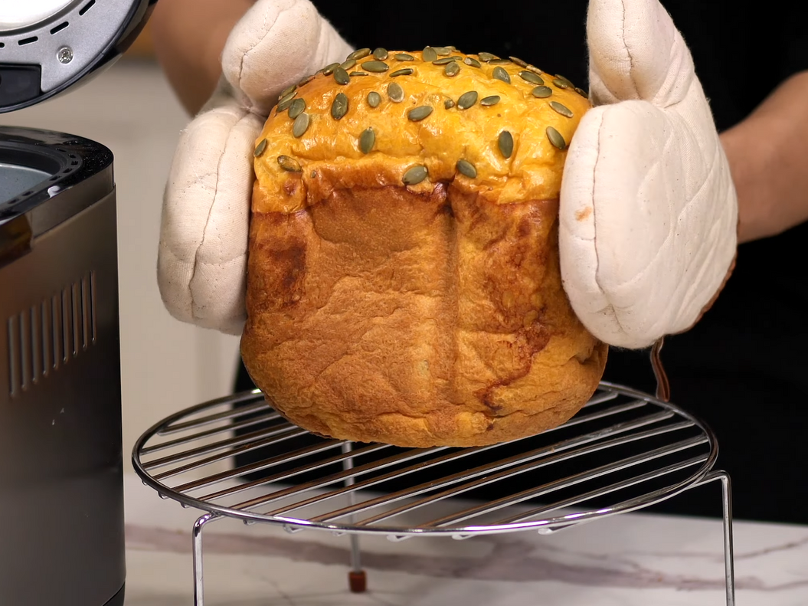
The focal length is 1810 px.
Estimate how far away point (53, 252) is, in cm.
63.9
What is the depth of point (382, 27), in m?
1.03
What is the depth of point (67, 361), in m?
0.65
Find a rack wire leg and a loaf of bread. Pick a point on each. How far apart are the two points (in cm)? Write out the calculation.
Rack wire leg: at (355, 549), depth ≈ 80.8 cm
Loaf of bread: at (416, 251), depth ≈ 67.6 cm
Offset in the image plane ≈ 13.2 cm
Depth offset = 80.8 - 67.6 = 13.2 cm
Straight-line distance = sqrt(offset in the image plane^2 + depth offset^2) = sqrt(13.2^2 + 13.2^2) = 18.7 cm
